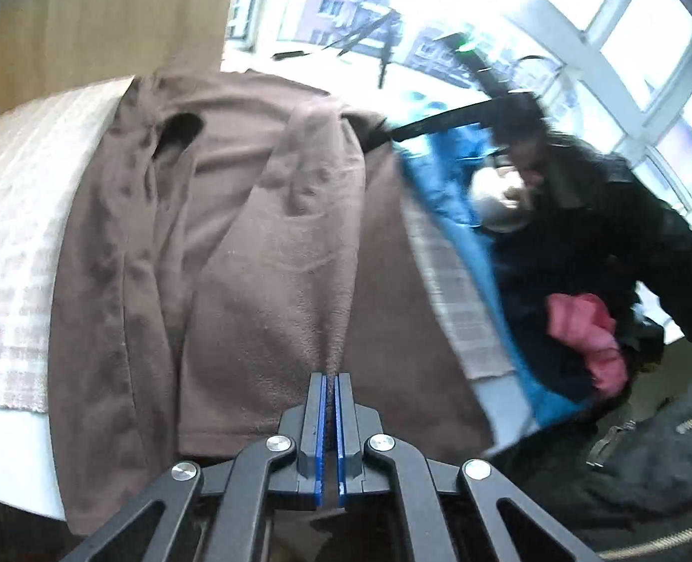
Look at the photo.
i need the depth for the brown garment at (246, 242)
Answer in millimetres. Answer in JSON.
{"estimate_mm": 203}

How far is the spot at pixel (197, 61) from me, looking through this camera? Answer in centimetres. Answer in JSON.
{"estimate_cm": 36.3}

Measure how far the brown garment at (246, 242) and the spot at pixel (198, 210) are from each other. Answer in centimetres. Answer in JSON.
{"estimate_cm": 7.3}

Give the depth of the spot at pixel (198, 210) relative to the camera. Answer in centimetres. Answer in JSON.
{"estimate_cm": 23.5}

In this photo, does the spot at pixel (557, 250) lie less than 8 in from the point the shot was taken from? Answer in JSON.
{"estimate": false}

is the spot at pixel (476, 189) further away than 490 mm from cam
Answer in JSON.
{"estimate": false}

